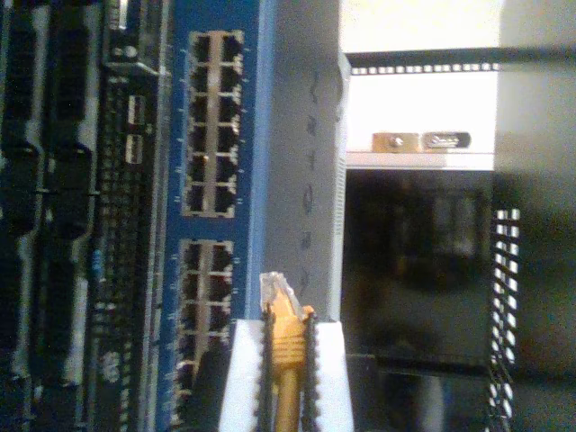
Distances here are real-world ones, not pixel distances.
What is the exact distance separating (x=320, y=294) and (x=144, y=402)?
208 mm

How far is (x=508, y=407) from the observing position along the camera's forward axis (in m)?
0.453

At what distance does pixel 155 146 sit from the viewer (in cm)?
25.8

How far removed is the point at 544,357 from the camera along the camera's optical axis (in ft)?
1.124

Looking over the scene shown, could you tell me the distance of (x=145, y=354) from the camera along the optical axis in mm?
253

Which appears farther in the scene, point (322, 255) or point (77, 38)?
point (322, 255)

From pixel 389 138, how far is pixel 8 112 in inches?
25.25

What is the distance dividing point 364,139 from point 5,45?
637mm

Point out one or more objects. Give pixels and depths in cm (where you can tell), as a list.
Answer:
- blue switch [256,135]: 25.7 cm
- cable [286,360]

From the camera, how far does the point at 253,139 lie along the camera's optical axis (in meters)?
0.256

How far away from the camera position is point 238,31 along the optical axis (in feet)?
0.852

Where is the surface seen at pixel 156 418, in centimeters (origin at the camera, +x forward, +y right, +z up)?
(26.0, -6.5, -9.6)

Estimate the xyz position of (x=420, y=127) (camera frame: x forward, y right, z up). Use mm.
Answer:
(834, 191, 132)

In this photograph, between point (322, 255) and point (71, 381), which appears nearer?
point (71, 381)

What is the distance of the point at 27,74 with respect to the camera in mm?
266

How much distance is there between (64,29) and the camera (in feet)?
0.863

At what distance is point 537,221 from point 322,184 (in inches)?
6.17

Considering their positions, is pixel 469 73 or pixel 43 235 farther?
pixel 469 73
